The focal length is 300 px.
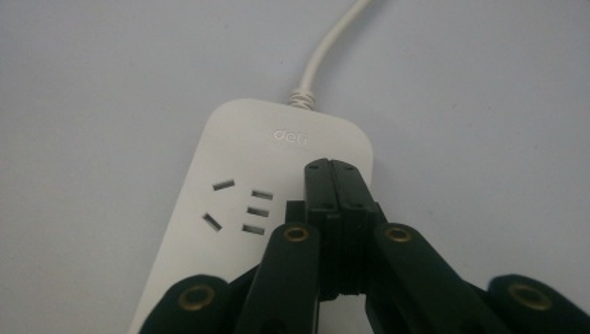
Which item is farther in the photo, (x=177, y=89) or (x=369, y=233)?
(x=177, y=89)

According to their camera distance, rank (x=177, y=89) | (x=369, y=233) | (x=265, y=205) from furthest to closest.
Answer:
(x=177, y=89) → (x=265, y=205) → (x=369, y=233)

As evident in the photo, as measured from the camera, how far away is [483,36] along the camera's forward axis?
0.658 feet

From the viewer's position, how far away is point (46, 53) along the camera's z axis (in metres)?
0.159

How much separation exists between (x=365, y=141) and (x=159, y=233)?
9.6 centimetres

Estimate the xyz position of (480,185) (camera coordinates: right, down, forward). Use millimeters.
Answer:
(97, 10, 156)

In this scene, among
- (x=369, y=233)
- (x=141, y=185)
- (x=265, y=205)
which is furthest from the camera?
(x=141, y=185)

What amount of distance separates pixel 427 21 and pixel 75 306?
24.5 cm

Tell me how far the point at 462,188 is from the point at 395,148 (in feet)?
0.129

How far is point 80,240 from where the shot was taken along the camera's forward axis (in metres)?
0.125

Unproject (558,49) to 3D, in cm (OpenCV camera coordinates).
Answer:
(17.9, -7.9, 20.4)

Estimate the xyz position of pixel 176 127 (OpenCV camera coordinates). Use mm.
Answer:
(-59, -20, 150)

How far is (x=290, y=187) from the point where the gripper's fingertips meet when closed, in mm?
11

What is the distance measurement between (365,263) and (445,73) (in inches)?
6.11

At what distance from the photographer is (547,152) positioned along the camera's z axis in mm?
169

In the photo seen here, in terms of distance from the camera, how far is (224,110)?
0.124 meters

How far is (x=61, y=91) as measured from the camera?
0.494ft

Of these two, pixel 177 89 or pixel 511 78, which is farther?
pixel 511 78

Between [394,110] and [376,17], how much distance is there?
0.071 meters

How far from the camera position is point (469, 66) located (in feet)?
0.620

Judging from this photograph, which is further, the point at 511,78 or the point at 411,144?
the point at 511,78

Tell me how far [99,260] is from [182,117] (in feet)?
0.242

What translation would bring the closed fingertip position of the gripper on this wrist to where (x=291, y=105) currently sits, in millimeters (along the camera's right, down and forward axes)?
(-10, -37, 35)

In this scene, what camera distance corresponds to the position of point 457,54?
0.629 ft

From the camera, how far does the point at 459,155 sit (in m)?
0.162

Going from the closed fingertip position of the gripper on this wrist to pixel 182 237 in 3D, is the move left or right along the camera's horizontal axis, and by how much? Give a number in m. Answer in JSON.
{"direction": "left", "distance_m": 0.047}

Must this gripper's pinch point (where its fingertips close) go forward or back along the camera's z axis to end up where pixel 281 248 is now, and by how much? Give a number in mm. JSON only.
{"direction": "back", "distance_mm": 46}
